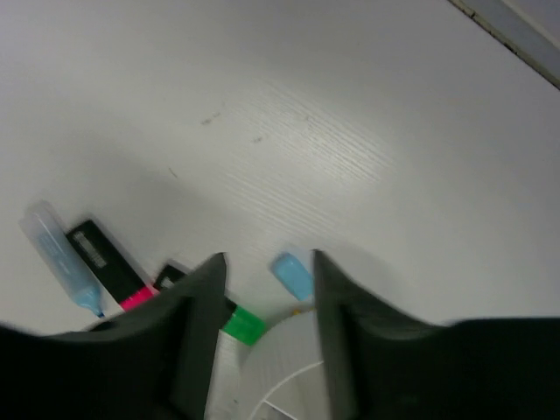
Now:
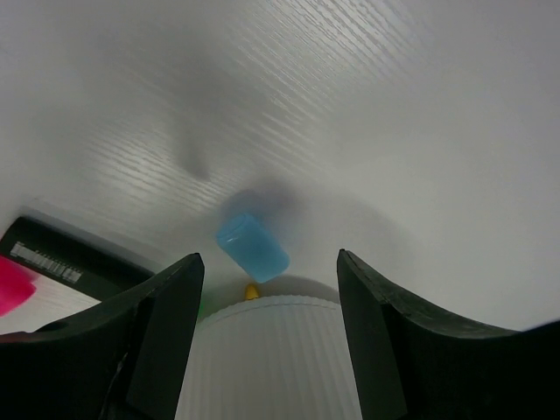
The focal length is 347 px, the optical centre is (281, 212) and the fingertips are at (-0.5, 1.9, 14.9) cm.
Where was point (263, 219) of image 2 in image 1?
[301, 259]
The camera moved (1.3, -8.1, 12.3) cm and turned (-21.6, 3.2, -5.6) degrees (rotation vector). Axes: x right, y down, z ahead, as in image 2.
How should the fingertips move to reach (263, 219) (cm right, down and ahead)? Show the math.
Match in image 1: (301, 259)
Lens distortion: small
Corrected for the turn = (301, 259) rotated by (21.6, -3.2, 5.6) degrees = (283, 127)
Parallax in y = 127 - 219 = -92 px
Pixels from centre = 127 - 212 = -85 px
Depth = (focal length × move down - pixels from centre × move ahead) / parallax = (347 × (-8.1) - (-85) × 12.3) / (-92) = (-2810.7 - (-1045.5)) / (-92) = -1765.2 / (-92) = 19.2 cm
Right of the camera = (x - centre x) × depth / focal length = (263 - 281) × 19.2 / 347 = -1.0 cm
Down from the camera = (y - centre y) × depth / focal length = (219 - 212) × 19.2 / 347 = 0.4 cm
Offset = (right, down, depth) - fingertips = (-1.0, 0.4, 19.2) - (-0.5, 1.9, 14.9) = (-0.5, -1.5, 4.3) cm
If I closed now, would that point be between the fingertips? no
